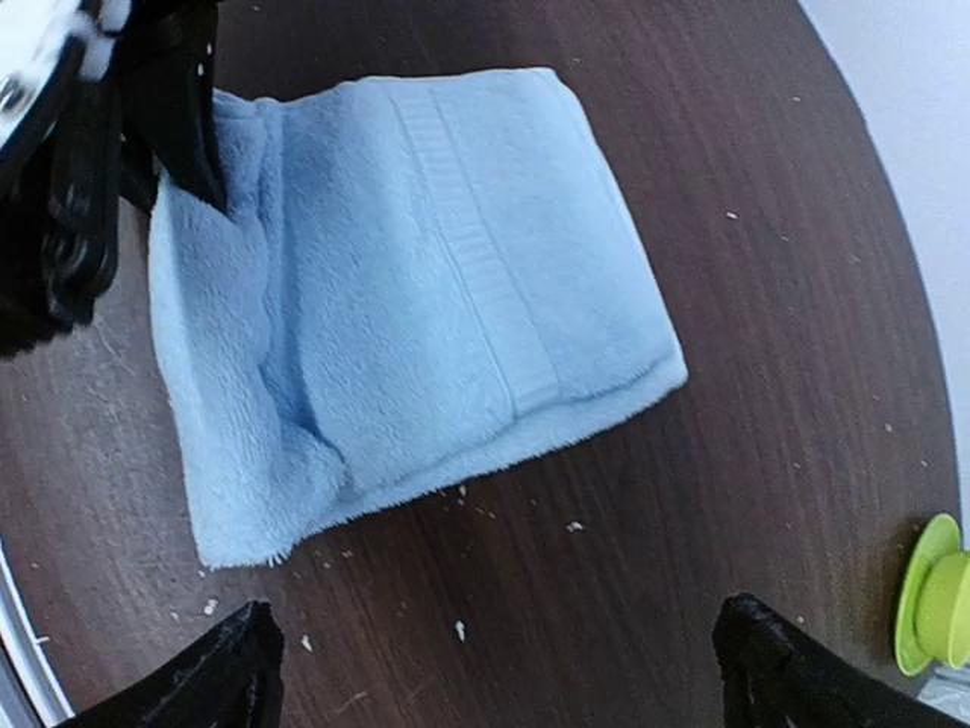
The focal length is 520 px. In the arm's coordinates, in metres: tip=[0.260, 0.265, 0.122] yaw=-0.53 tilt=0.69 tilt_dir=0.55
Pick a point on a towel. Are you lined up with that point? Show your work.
Towel: at (419, 307)
Going straight down, the gripper lands at: (399, 547)
Error right in the image ≈ 0.003 m
Error up in the image ≈ 0.092 m
Image right, in the arm's axes = (cos(yaw), sin(yaw)) = (cos(-0.53), sin(-0.53)) = (0.863, -0.506)
Image up, in the arm's axes = (-sin(yaw), cos(yaw)) = (0.506, 0.863)
Move = error right * image right + error up * image up = 0.003 * (0.863, -0.506) + 0.092 * (0.506, 0.863) = (0.049, 0.078) m
Goal = tip + move = (0.260, 0.265) + (0.049, 0.078) = (0.309, 0.343) m
Distance to move = sqrt(0.049^2 + 0.078^2) = 0.092 m
Lined up (within 0.02 m)? 0.092 >= 0.02, so no
